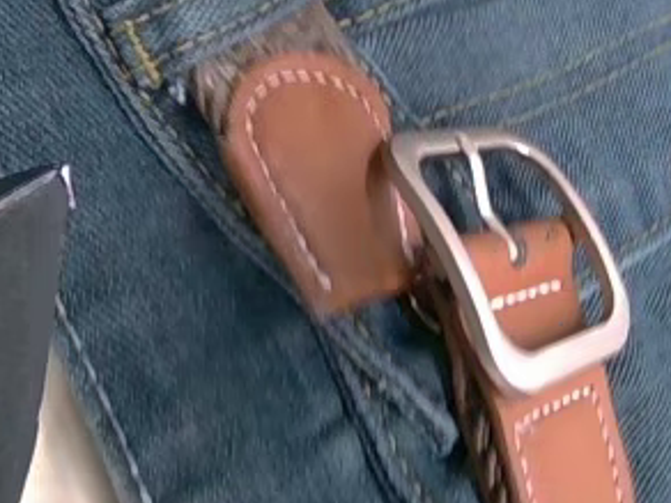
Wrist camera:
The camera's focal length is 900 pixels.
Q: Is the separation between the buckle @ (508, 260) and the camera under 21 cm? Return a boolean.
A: true
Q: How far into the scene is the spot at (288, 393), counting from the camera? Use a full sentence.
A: Relative to the camera, the spot at (288, 393) sits at a depth of 13.2 cm.
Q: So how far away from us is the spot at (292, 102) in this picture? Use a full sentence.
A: The photo places the spot at (292, 102) at a depth of 13.5 cm.
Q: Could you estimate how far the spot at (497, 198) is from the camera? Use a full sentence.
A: Measured from the camera, the spot at (497, 198) is 15.3 cm away.
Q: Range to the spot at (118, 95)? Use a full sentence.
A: The range from the camera to the spot at (118, 95) is 12.9 cm.
